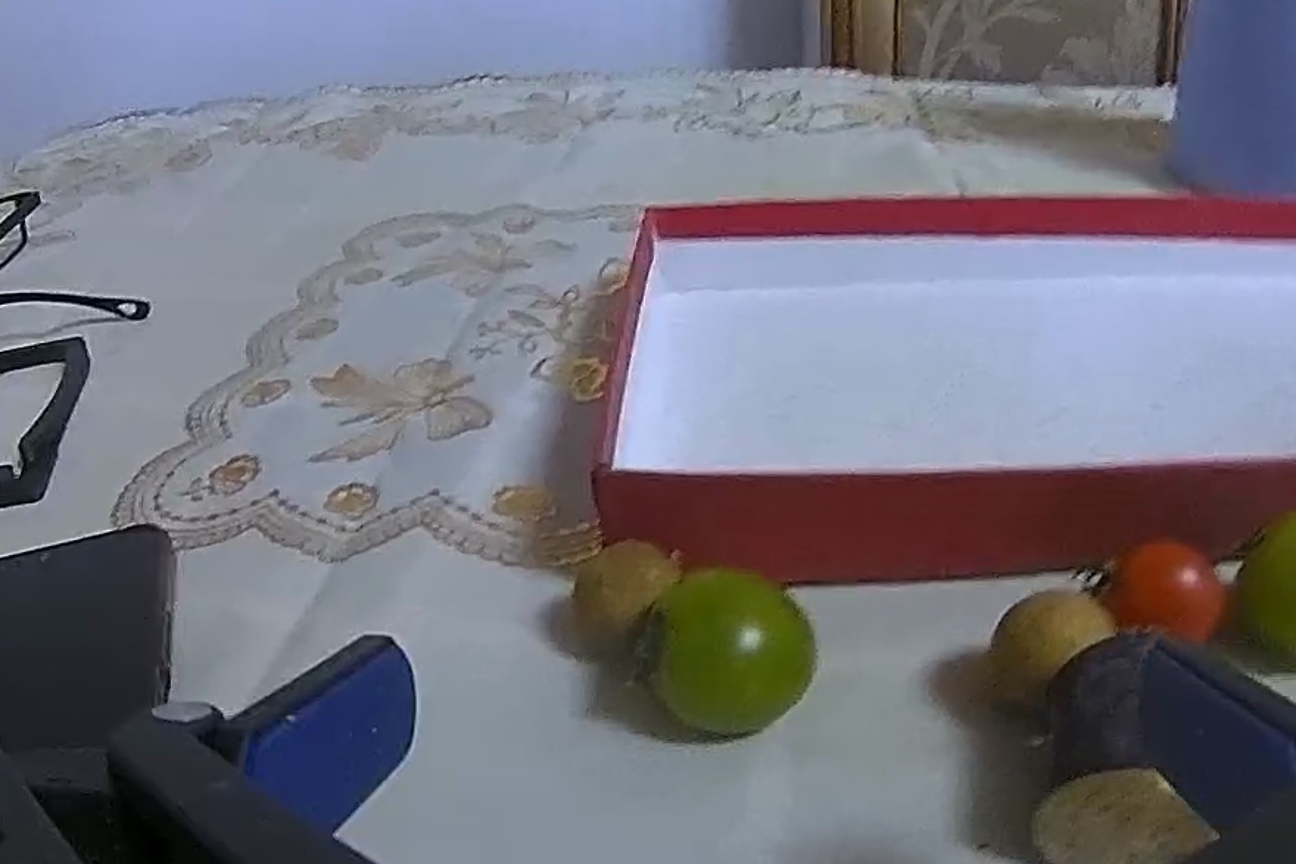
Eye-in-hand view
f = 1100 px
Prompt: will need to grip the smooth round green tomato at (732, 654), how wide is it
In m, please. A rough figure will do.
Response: 0.03

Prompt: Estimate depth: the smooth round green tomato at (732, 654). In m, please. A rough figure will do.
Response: 0.21

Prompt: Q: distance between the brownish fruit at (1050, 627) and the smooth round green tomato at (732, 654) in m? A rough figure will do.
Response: 0.07

